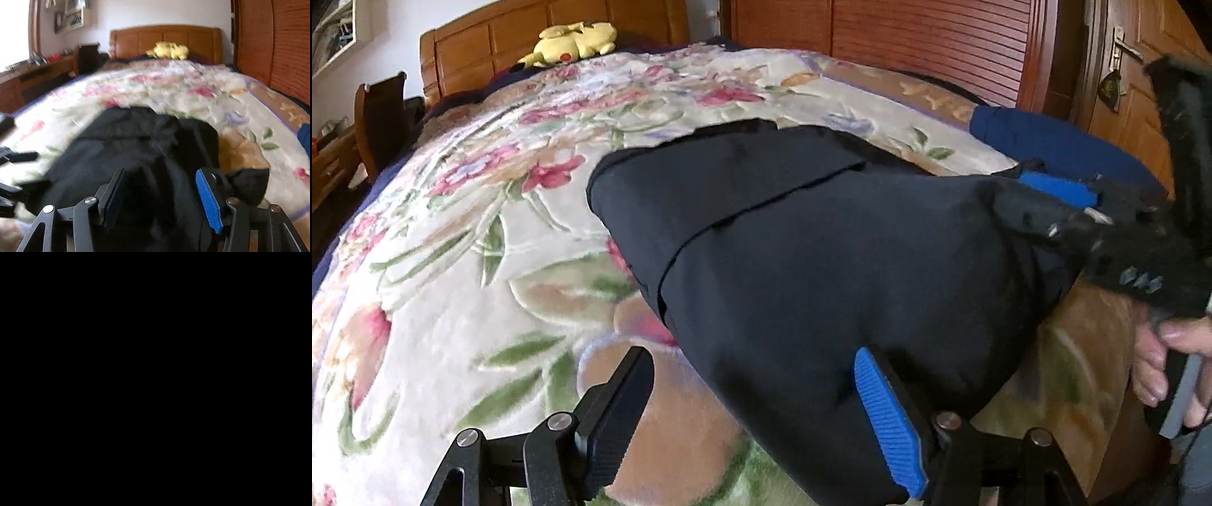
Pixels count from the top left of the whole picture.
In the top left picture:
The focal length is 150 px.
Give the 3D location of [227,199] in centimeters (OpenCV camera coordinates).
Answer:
(3.9, 4.1, 7.2)

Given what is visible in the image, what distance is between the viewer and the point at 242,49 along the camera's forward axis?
112.0 centimetres

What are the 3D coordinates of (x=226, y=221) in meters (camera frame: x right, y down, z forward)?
(0.034, 0.046, 0.059)

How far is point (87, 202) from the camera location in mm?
70

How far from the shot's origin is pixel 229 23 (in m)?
1.468

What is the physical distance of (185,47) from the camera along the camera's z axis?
1.507 m

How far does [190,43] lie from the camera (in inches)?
64.03

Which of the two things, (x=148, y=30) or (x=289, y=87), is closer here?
(x=289, y=87)

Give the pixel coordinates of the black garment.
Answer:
(138, 162)

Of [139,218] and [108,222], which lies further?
[139,218]

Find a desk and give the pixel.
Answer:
(28,80)

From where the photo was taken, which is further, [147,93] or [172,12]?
[172,12]

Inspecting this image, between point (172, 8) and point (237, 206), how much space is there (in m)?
2.060

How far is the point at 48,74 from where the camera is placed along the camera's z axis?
134.5cm

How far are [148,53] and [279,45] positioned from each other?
4.449 ft

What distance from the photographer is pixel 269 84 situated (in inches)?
27.87

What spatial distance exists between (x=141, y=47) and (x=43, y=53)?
134.5 cm

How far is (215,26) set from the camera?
4.983 ft

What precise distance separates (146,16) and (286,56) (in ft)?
5.442
